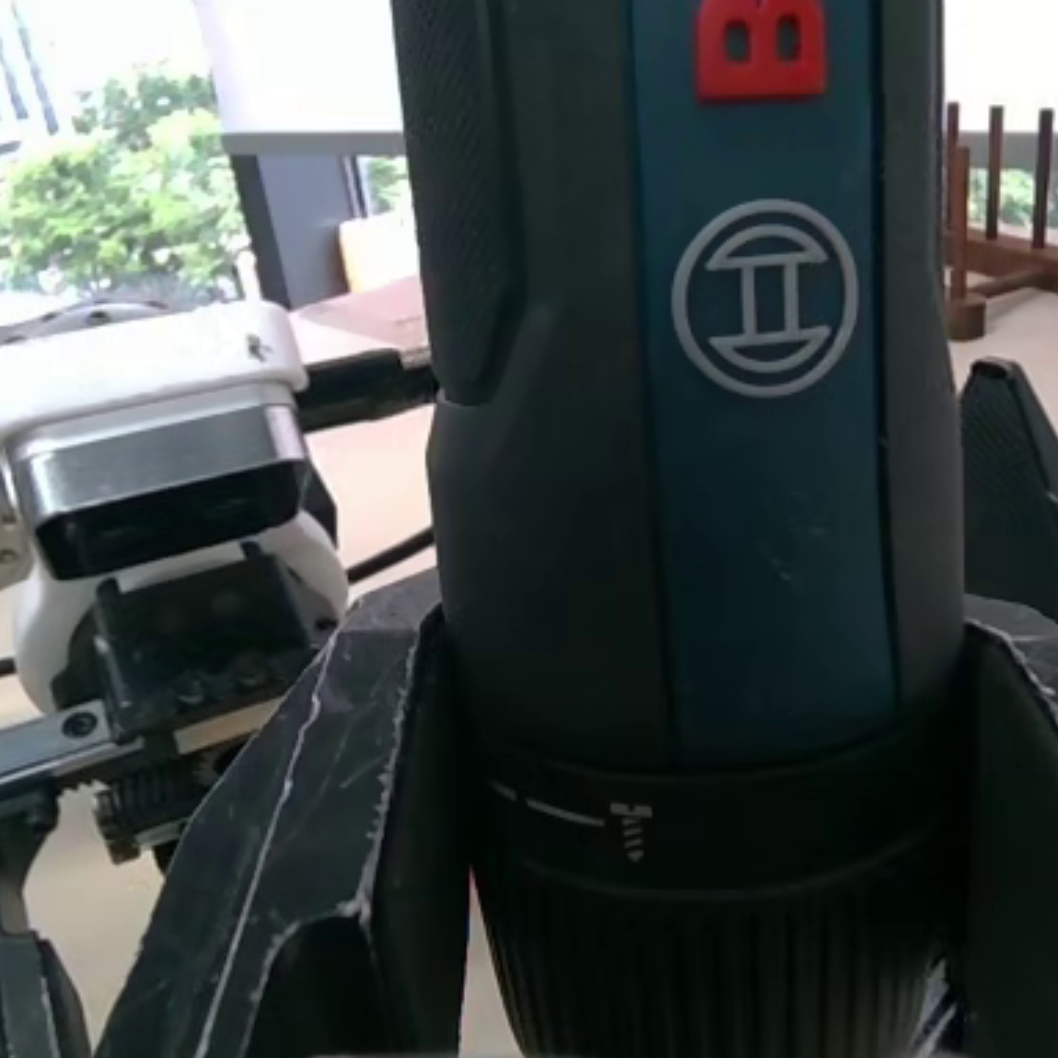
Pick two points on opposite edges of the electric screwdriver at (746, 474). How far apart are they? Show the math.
Actual size ≈ 3.6 cm
Opposite edges: (431, 485), (956, 467)
Apparent size = √((956 − 431)² + (485 − 467)²) = 525 px
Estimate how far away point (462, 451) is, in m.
0.07
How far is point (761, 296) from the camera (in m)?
0.07
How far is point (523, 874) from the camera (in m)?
0.08
